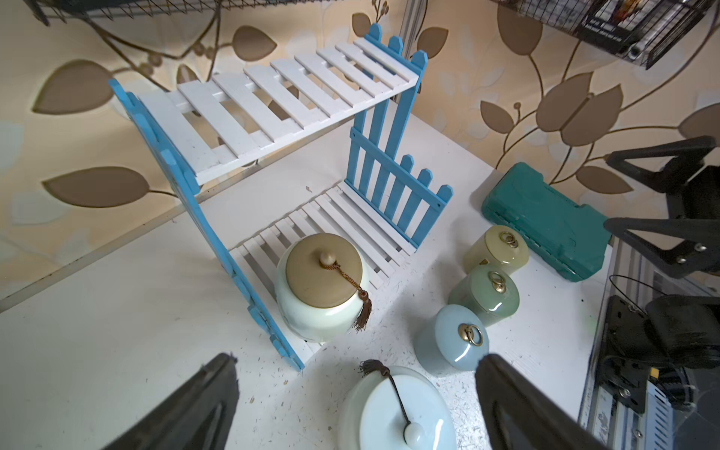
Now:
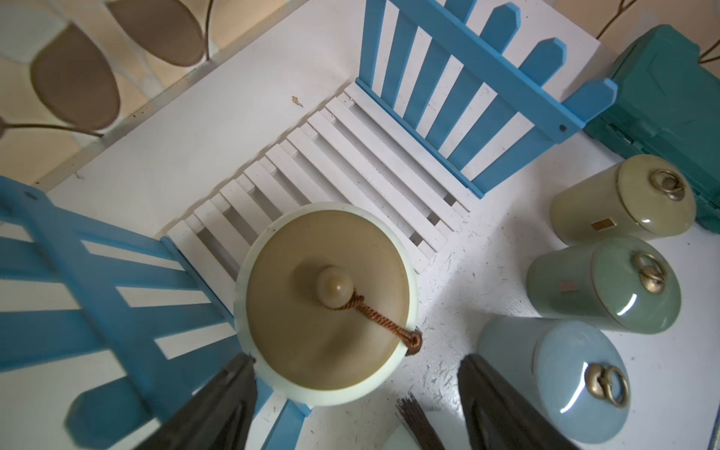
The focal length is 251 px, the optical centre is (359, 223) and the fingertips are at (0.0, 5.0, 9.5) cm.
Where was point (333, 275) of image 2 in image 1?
[327, 251]
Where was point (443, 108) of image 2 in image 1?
[390, 197]
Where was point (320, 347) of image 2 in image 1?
[318, 285]
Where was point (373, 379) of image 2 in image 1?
[343, 306]
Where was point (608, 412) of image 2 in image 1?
[473, 349]
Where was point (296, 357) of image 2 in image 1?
[307, 290]
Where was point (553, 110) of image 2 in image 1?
[433, 197]
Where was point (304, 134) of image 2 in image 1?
[312, 206]
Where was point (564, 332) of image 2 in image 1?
[448, 309]
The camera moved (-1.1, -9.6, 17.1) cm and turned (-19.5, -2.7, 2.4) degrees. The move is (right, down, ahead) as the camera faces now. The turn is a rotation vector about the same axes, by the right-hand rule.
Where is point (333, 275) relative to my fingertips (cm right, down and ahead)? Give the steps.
Match in image 1: (327, 251)
Lens distortion: small
With the camera's turn undone = (327, 251) rotated by (19.5, 2.7, -2.4) degrees = (338, 166)
Disparity in y = 166 − 275 = -109 px
Pixels from centre = 166 − 223 = -57 px
Depth = (focal length × move down − pixels from centre × move ahead) ÷ disparity = (251 × (-9.6) − (-57) × 17.1) ÷ (-109) = (-2409.6 − (-974.7)) ÷ (-109) = -1434.9 ÷ (-109) = 13.2 cm
Right of the camera = (x − centre x) × depth ÷ focal length = (333 − 359) × 13.2 ÷ 251 = -1.4 cm
Down from the camera = (y − centre y) × depth ÷ focal length = (275 − 223) × 13.2 ÷ 251 = 2.7 cm
From the fingertips = (right, down, depth) − fingertips = (-1.4, 2.7, 13.2) − (0.0, 5.0, 9.5) = (-1.4, -2.3, 3.7) cm
Is that point where the fingertips would close? no
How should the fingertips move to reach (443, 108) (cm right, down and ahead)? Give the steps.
Match in image 1: (390, 197)
Lens distortion: small
With the camera's turn undone = (390, 197) rotated by (19.5, 2.7, -2.4) degrees = (403, 101)
Disparity in x = 403 − 443 = -40 px
Pixels from centre = 403 − 359 = 44 px
Depth = (focal length × move right − pixels from centre × move ahead) ÷ disparity = (251 × (-1.1) − 44 × 17.1) ÷ (-40) = (-276.1 − 752.4) ÷ (-40) = -1028.5 ÷ (-40) = 25.7 cm
Right of the camera ≈ 8.6 cm
Down from the camera ≈ -11.1 cm
From the fingertips = (right, down, depth) − fingertips = (8.6, -11.1, 25.7) − (0.0, 5.0, 9.5) = (8.6, -16.1, 16.2) cm
Is that point where the fingertips would close? no
